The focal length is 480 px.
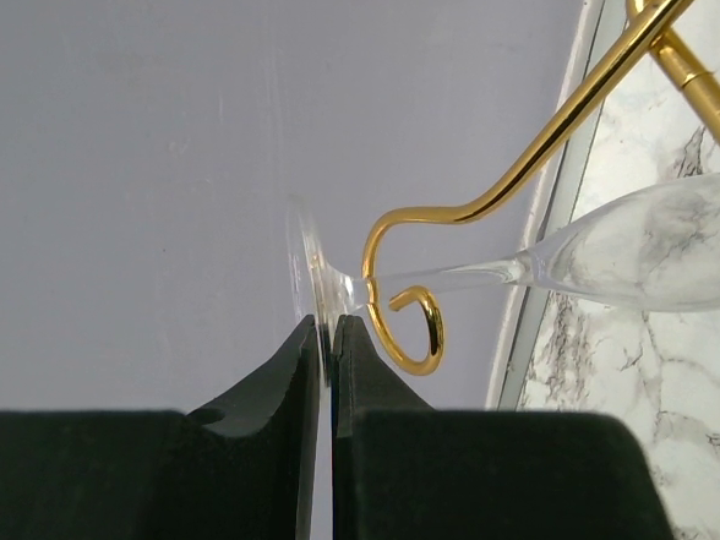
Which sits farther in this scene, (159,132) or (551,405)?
(551,405)

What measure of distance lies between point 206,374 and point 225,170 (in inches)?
6.11

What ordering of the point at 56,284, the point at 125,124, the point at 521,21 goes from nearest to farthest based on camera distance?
the point at 125,124, the point at 56,284, the point at 521,21

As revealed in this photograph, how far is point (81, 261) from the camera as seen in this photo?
0.909ft

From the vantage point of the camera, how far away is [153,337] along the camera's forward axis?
0.321 meters

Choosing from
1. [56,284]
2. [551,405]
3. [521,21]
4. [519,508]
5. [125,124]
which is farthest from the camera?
[551,405]

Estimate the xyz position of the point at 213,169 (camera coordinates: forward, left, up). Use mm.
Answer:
(288, 89, 61)

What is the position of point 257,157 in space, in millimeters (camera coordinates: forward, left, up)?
(298, 64, 70)

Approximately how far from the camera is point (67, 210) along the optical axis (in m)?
0.261

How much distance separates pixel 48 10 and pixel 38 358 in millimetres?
197

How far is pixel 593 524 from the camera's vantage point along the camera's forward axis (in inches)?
1.16

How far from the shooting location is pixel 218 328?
34.2 centimetres

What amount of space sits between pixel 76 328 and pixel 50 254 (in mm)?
53

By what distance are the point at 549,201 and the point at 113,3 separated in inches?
13.63

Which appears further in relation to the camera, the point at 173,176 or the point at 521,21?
the point at 521,21

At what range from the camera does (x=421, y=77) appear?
0.323 m

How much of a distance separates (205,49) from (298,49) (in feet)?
0.175

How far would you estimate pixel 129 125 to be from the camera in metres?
0.257

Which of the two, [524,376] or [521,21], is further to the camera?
[524,376]

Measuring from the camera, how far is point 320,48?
28.4 centimetres

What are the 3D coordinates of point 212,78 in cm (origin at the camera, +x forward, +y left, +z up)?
(26.5, 8.2, 10.7)

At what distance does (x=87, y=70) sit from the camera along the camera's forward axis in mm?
236

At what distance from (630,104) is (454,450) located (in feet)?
1.217
